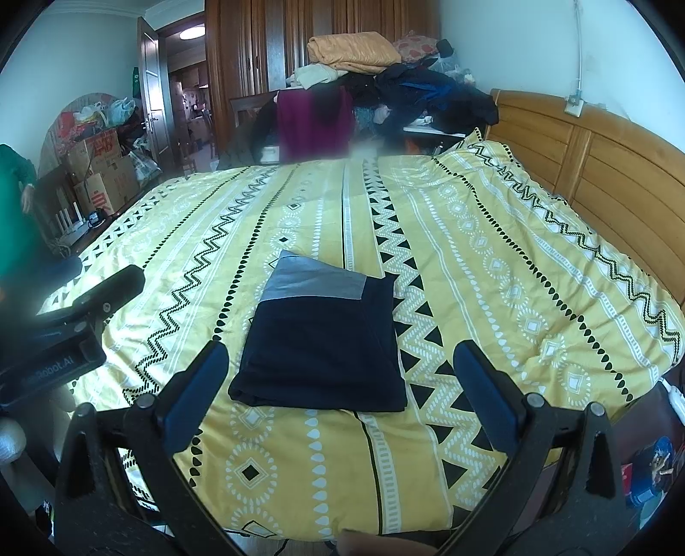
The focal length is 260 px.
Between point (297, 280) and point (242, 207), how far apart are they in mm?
480

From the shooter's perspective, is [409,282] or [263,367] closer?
[263,367]

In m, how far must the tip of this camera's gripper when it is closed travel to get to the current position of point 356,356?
0.27

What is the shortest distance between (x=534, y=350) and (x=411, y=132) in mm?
1250

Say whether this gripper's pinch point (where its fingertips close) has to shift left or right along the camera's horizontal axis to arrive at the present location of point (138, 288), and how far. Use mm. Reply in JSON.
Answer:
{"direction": "left", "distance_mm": 127}

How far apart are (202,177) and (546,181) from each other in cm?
160.9

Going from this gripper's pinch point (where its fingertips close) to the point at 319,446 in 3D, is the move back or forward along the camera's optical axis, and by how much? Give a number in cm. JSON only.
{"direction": "forward", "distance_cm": 16.6}

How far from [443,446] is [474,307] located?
290 mm

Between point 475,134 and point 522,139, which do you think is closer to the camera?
point 522,139

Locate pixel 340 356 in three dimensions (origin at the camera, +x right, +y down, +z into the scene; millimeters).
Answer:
(0, 120, 383)

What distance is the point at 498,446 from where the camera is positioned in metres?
0.06

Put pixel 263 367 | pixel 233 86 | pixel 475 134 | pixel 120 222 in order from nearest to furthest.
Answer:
pixel 263 367 → pixel 120 222 → pixel 475 134 → pixel 233 86

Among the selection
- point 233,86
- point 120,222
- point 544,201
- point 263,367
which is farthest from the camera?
point 233,86

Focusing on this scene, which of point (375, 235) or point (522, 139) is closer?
point (375, 235)

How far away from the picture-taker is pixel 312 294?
0.50m

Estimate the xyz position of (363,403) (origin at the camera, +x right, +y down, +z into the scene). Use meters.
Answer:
(0.031, 0.173, 0.330)

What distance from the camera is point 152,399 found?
6.2 centimetres

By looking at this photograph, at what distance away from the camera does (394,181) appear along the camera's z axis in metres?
1.01

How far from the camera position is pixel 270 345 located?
398 millimetres

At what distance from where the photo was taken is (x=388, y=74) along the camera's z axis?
1.27 m

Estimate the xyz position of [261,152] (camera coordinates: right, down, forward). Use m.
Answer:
(-0.510, -0.803, 1.523)

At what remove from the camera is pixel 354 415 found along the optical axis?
1.081ft

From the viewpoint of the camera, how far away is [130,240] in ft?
2.34

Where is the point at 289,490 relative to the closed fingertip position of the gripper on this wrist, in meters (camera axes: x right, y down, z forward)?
(-0.065, 0.231, 0.116)

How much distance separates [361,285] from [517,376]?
0.35 metres

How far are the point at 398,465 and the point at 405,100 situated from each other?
1621mm

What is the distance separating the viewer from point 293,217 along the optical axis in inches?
30.74
